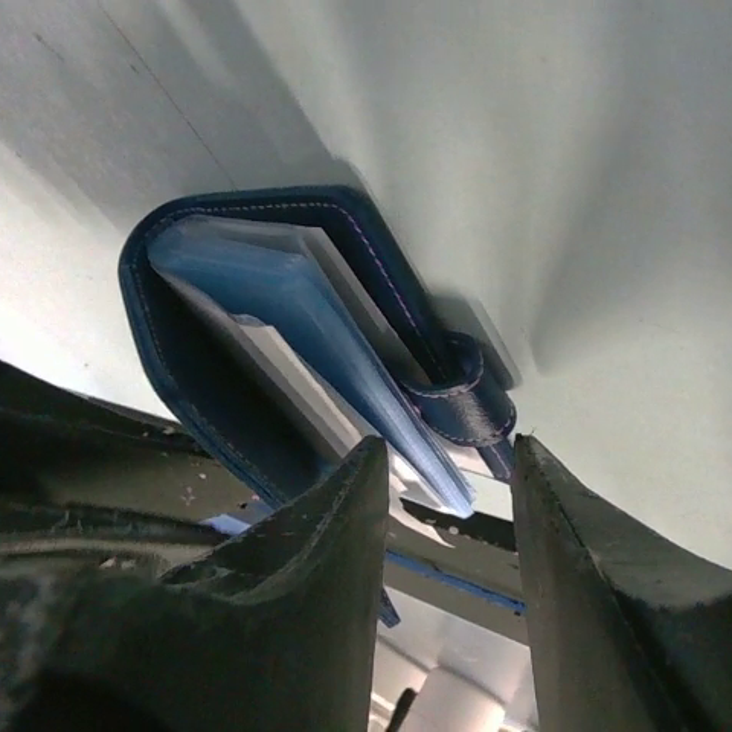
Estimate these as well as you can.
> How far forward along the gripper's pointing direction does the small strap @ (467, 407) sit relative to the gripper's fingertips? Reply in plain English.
Only counting the approach direction, the small strap @ (467, 407) is forward of the fingertip plane by 8mm.
